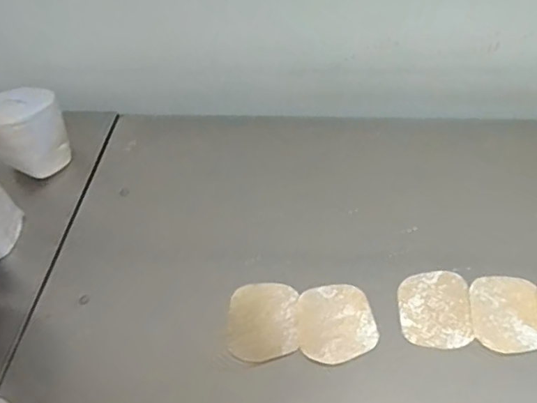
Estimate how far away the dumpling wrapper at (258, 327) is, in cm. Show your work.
Edges: (261, 282), (261, 363)
Physical span ≈ 8.2 cm
Apparent span = 363 - 282 = 81 px
Focal length ≈ 540 px
Distance = focal length · physical span / apparent span = 540 · 8.2 / 81 = 54.7 cm
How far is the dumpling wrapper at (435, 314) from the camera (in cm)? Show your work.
Edges: (440, 270), (440, 349)
Physical span ≈ 8.1 cm
Apparent span = 349 - 270 = 79 px
Distance = focal length · physical span / apparent span = 540 · 8.1 / 79 = 55.4 cm
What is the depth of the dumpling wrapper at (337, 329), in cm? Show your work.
Edges: (296, 326), (377, 326)
Physical span ≈ 8.2 cm
Apparent span = 377 - 296 = 81 px
Distance = focal length · physical span / apparent span = 540 · 8.2 / 81 = 54.7 cm
